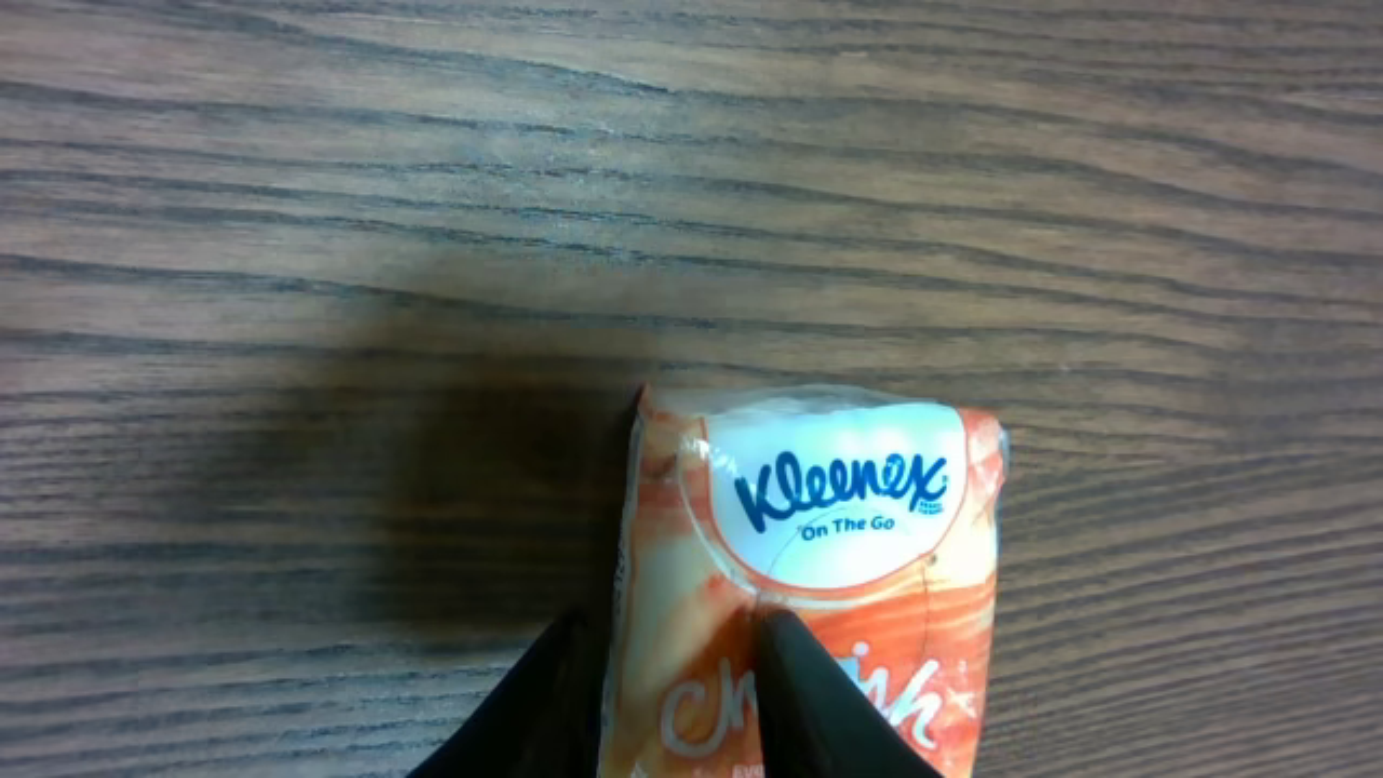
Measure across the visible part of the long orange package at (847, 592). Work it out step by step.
Physical span ~ 5.5 cm
Edge pixels: (618, 572), (993, 606)
Span in pixels = sqrt((993 - 618)**2 + (606 - 572)**2) = 377 px
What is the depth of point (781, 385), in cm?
11.7
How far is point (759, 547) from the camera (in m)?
0.089
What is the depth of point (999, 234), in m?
0.124
